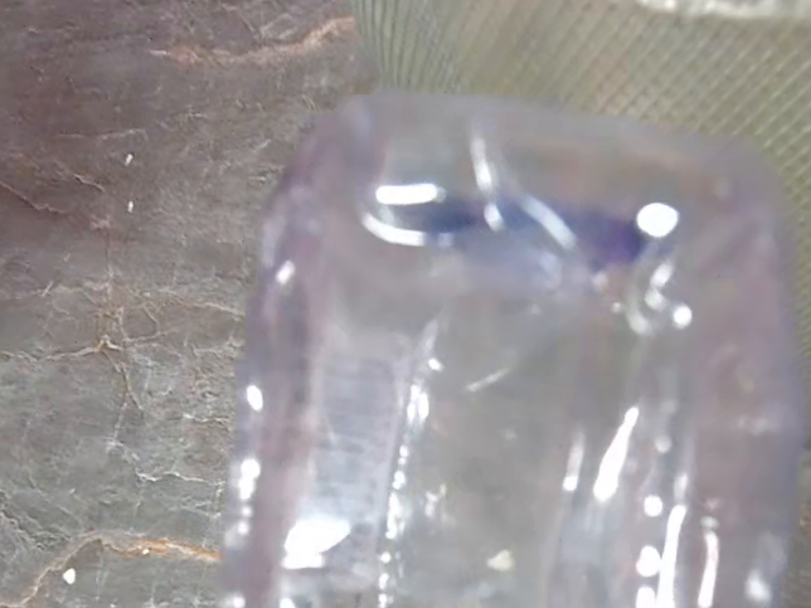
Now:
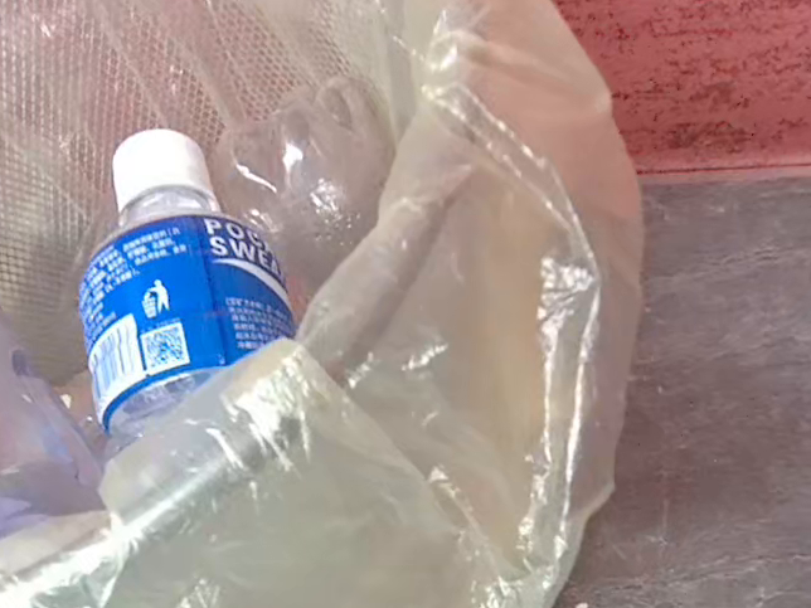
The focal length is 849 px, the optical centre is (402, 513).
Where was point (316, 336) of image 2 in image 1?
out of view
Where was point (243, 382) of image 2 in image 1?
out of view
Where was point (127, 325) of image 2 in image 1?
out of view
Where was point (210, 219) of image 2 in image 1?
out of view
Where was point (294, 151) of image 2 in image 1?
out of view
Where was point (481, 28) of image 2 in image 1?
out of view
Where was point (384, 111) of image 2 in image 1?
out of view
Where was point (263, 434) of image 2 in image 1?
out of view
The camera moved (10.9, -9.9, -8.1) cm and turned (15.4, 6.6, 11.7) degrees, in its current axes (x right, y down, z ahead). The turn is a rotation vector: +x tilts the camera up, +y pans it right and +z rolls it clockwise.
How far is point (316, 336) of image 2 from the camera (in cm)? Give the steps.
In image 1: out of view, so can't triangulate
Estimated depth ≈ 15.3 cm
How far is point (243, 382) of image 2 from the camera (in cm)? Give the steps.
In image 1: out of view, so can't triangulate
Estimated depth ≈ 15.4 cm
